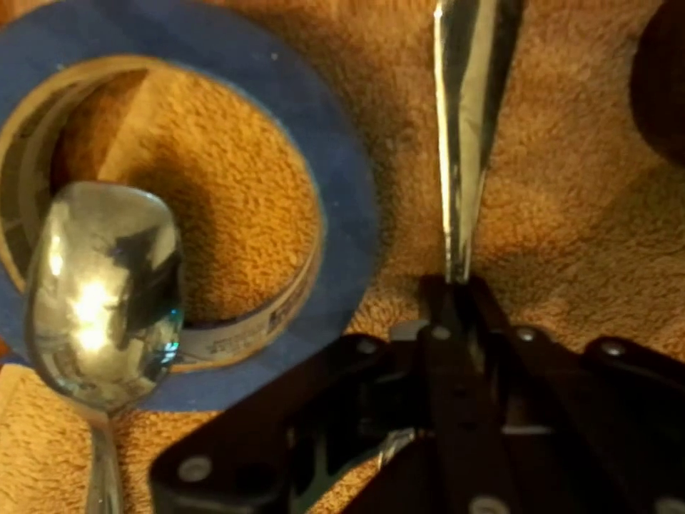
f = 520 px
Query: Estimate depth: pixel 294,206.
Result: About 6.2 inches.
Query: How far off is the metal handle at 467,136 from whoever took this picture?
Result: About 5.9 inches.
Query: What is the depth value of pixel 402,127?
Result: About 6.0 inches.
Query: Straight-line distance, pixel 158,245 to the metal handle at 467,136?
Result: About 3.6 inches.
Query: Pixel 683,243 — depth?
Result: About 6.8 inches.
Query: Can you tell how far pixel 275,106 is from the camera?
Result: About 4.8 inches.
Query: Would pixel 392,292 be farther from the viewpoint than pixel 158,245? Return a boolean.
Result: True
